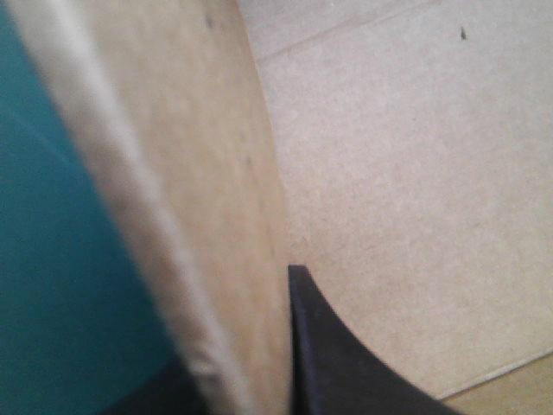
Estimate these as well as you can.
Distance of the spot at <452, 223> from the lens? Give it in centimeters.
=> I'd say 17.6 cm.
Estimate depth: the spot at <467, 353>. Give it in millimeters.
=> The spot at <467, 353> sits about 180 mm away.
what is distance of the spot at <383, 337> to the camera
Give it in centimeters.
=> Roughly 17.0 cm from the viewpoint.
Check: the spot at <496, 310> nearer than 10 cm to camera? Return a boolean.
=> false
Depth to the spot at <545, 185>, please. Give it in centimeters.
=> 17.9 cm from the camera.
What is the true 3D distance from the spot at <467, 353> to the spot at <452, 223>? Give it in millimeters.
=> Roughly 55 mm in a straight line.
